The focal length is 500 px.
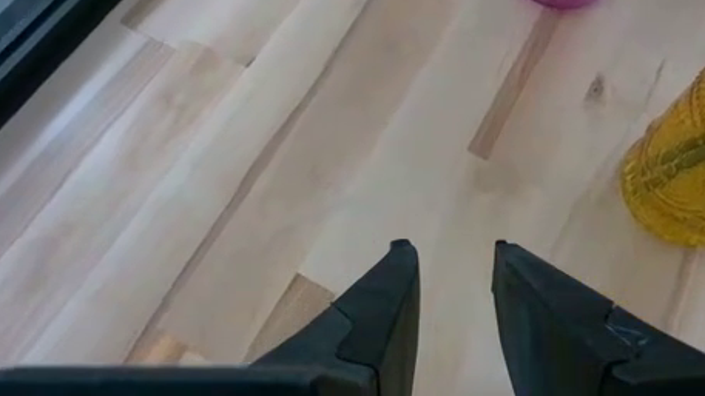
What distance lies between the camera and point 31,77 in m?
0.294

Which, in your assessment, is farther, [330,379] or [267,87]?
[267,87]

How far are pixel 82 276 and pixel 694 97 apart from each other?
0.928 ft

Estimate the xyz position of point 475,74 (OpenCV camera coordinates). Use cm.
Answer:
(6.9, -6.9, 27.2)

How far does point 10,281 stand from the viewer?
262mm

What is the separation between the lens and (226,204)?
0.263 m

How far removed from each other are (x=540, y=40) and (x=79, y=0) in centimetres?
26.4

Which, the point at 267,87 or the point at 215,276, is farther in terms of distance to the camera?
the point at 267,87

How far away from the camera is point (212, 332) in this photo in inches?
9.53

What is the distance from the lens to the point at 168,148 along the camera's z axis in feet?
0.911

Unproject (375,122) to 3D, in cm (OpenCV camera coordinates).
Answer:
(1.3, -4.1, 26.9)

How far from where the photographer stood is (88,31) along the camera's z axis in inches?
12.13

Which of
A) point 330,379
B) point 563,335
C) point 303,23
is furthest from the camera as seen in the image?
point 303,23

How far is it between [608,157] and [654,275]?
6.3cm

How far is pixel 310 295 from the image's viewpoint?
242 millimetres

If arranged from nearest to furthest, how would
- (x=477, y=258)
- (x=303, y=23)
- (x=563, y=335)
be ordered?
(x=563, y=335)
(x=477, y=258)
(x=303, y=23)

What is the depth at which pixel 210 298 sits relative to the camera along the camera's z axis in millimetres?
247

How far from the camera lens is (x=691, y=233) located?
0.212 metres

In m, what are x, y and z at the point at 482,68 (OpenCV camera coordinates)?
(0.073, -0.073, 0.272)

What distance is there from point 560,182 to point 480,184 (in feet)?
0.136

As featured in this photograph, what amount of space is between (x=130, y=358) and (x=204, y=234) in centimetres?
6.3

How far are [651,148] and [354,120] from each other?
0.148m

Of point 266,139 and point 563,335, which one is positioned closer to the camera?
point 563,335
